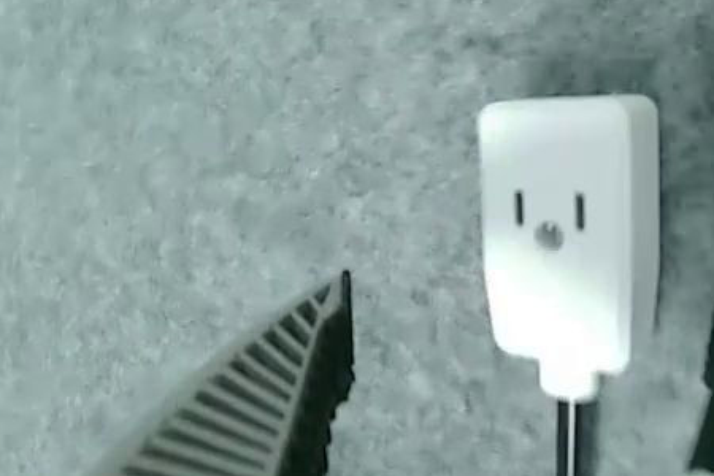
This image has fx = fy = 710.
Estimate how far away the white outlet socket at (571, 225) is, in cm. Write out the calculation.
Actual size: about 6.0 cm
Endpoints: (566, 98), (580, 400)
Size in the image = sqrt((580 - 566)^2 + (400 - 98)^2) = 302 px
Distance = focal length * actual size / size in the image = 710 * 6.0 / 302 = 14.1 cm
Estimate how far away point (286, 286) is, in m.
0.206
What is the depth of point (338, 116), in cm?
19.4
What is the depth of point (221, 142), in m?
0.221
